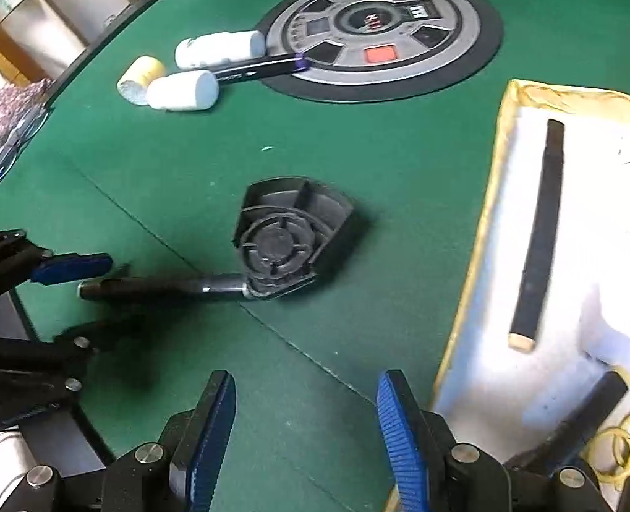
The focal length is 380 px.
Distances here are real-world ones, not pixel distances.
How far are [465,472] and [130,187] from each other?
11.69 inches

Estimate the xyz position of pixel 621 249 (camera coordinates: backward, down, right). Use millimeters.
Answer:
(-159, -8, 168)

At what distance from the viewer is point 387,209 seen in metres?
0.210

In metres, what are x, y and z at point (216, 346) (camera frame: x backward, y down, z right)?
(-0.204, 0.051, -0.056)

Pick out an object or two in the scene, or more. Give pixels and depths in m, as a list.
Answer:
- yellow-rimmed box (478, 251): 0.154 m
- yellow-capped bottle (138, 76): 0.292 m
- dark pen (262, 67): 0.277 m
- round grey dial (379, 33): 0.275 m
- black rod (536, 237): 0.165 m

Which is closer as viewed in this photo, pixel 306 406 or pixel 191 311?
pixel 306 406

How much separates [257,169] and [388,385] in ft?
0.595

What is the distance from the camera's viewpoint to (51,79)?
1428mm

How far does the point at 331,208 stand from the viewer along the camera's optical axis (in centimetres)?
19.4

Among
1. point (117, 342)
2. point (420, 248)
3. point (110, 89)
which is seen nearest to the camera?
point (420, 248)

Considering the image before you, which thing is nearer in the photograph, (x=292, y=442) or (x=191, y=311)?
(x=292, y=442)

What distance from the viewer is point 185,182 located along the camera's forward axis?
0.858 ft

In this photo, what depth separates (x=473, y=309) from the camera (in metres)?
0.170

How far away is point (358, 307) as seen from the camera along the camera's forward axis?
193 mm

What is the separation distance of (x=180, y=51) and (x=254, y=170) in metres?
0.159

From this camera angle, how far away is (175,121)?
0.297 m

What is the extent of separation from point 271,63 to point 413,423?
10.89 inches

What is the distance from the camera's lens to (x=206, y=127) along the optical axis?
0.919 ft
